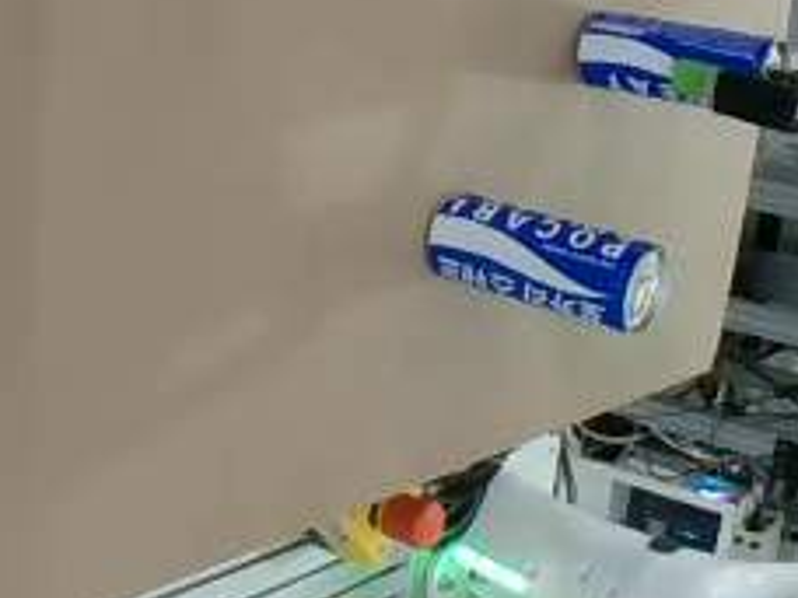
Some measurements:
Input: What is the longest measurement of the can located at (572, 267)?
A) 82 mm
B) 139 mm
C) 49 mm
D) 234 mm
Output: B) 139 mm
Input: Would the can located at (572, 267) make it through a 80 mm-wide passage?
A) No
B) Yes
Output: B) Yes
